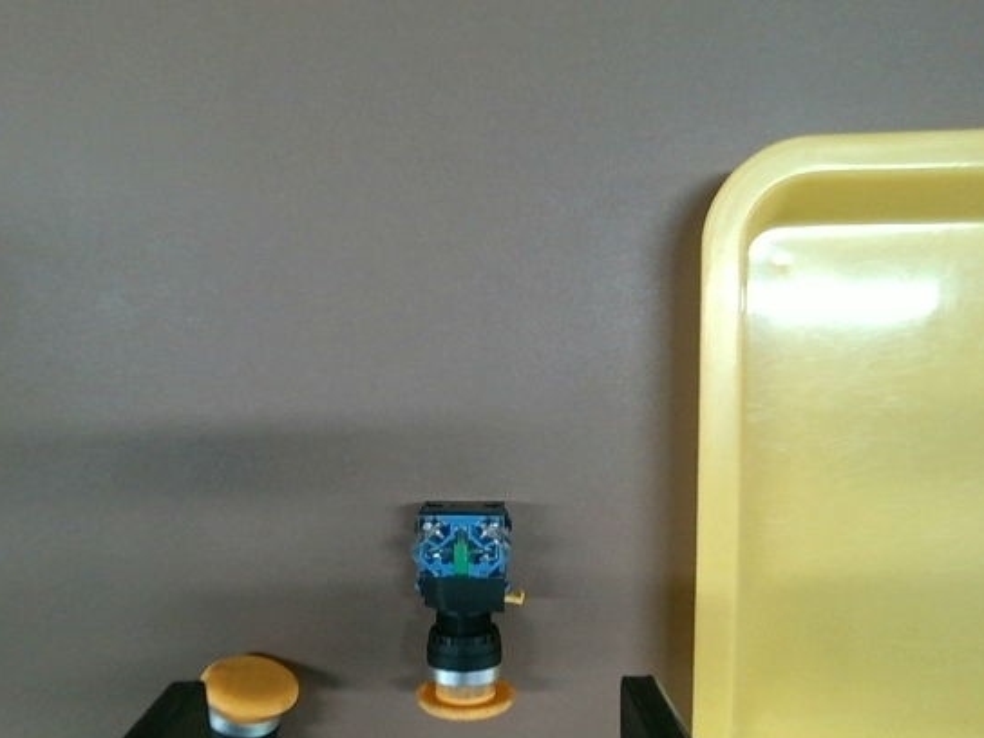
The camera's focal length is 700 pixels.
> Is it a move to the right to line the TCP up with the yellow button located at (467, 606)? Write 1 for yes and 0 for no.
1
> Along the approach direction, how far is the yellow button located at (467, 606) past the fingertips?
9.4 cm
